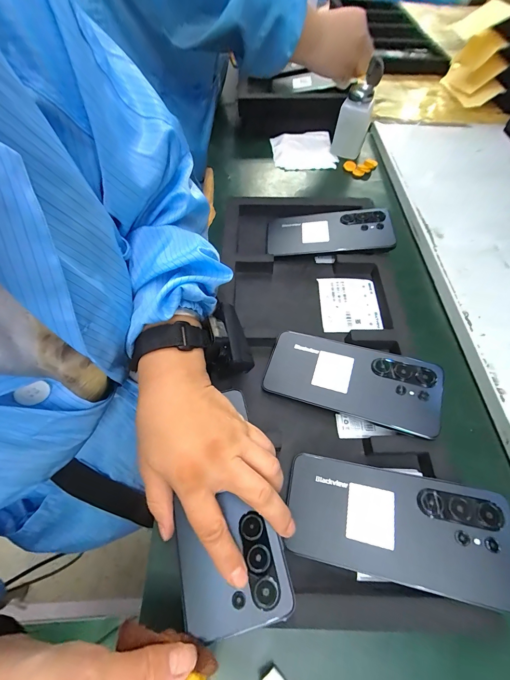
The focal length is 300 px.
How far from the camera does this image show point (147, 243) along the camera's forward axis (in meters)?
0.265

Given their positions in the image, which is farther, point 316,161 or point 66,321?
point 316,161

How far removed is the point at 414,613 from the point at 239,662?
0.135 meters

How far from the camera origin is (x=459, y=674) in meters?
0.214

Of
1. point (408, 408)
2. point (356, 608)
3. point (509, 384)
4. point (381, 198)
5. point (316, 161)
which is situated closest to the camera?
point (356, 608)

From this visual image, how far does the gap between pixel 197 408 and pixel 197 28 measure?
1.452 ft

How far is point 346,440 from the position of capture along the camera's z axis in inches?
11.54

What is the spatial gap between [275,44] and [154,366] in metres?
0.443

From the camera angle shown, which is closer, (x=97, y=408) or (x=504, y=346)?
(x=97, y=408)

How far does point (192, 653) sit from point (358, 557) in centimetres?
13.1

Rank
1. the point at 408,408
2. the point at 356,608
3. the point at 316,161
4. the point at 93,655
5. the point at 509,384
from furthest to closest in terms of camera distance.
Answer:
the point at 316,161 > the point at 509,384 > the point at 408,408 > the point at 356,608 > the point at 93,655

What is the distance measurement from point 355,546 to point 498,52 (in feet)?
3.240

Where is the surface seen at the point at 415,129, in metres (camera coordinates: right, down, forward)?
(0.328, -0.429, 0.605)

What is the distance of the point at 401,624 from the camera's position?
0.208 m

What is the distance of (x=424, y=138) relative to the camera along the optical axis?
61.2cm

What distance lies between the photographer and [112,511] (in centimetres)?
35.0

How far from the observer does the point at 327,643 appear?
22.6cm

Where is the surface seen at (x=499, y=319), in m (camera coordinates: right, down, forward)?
(0.300, -0.024, 0.363)

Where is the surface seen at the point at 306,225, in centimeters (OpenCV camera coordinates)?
(7.4, -16.3, 42.4)

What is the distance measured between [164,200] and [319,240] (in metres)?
0.219

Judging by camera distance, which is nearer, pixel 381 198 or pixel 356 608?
pixel 356 608

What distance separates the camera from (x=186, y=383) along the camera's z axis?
0.245 meters

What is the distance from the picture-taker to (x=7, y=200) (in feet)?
0.495
